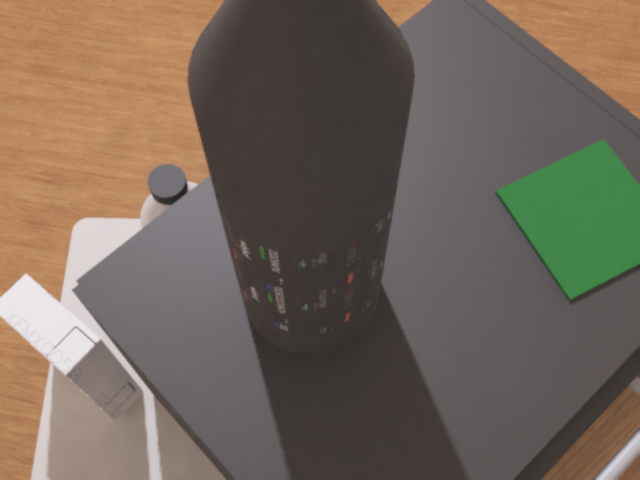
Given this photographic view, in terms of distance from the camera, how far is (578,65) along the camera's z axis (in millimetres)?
1932

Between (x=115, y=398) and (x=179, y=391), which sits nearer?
(x=179, y=391)

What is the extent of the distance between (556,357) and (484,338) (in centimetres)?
4.5

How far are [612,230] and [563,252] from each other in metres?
0.04

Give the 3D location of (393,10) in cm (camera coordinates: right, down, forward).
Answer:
(17.8, -55.6, 200.2)

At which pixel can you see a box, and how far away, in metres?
[69,346], 0.635 metres

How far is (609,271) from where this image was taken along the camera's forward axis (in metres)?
0.53

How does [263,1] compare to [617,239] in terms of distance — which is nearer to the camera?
[263,1]

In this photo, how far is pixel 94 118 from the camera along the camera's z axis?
6.166 ft

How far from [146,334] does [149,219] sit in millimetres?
184

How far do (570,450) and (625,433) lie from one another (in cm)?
4.8

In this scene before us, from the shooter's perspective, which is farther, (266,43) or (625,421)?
(625,421)

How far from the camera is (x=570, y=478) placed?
652 mm

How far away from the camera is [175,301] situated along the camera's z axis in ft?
1.74

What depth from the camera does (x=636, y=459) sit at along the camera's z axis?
0.66 meters

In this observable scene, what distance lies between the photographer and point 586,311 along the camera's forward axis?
52.4 cm

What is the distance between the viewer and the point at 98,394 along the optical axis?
702mm

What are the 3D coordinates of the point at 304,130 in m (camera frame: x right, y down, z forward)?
(-0.005, -0.039, 0.292)
